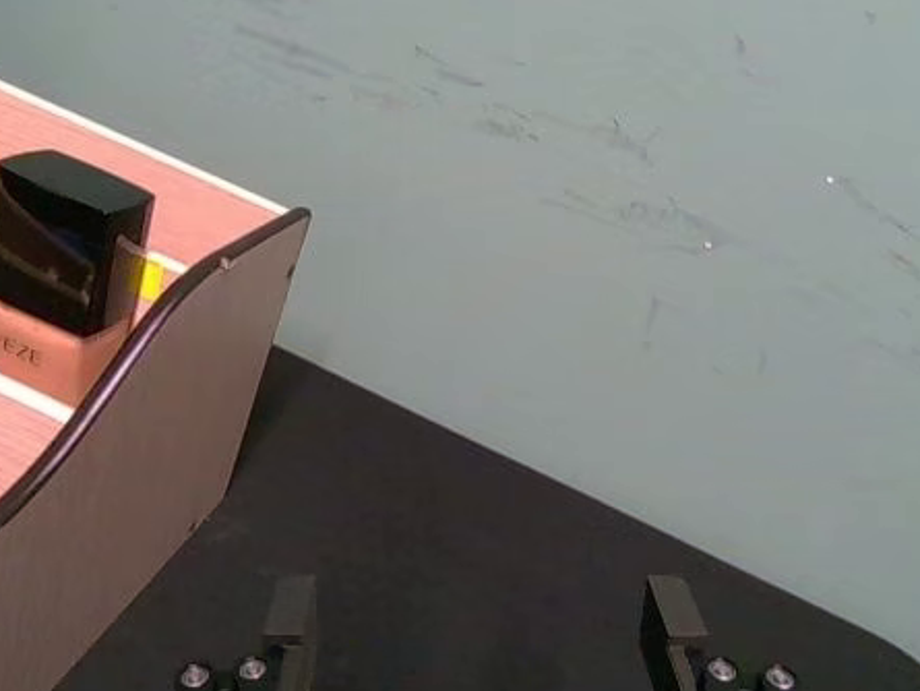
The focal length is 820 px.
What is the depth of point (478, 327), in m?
0.462
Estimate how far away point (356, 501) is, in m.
0.382
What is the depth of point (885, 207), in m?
0.384
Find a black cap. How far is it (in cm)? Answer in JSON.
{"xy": [65, 222], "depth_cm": 22.0}
